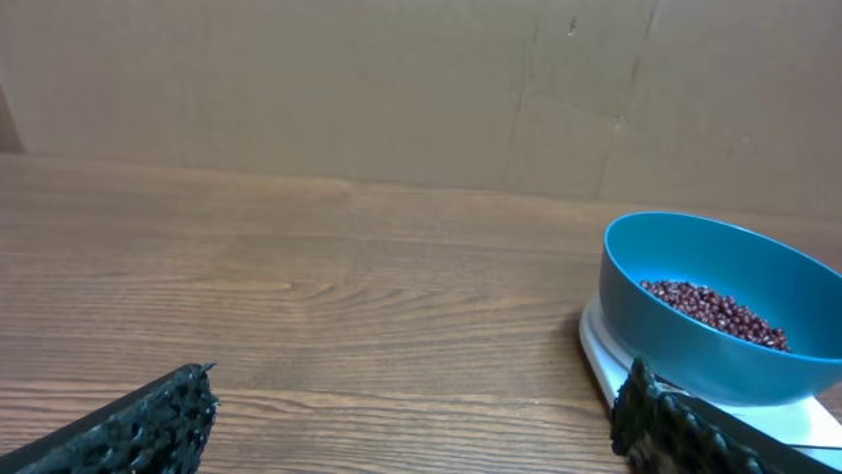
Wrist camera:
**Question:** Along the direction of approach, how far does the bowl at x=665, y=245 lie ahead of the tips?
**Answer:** 0.259 m

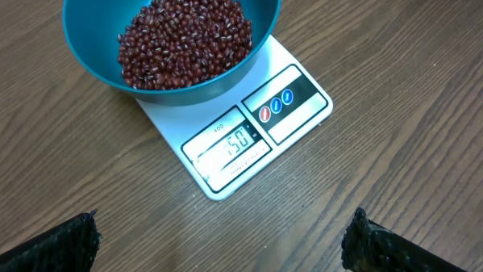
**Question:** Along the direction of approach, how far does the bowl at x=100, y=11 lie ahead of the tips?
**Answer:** 0.187 m

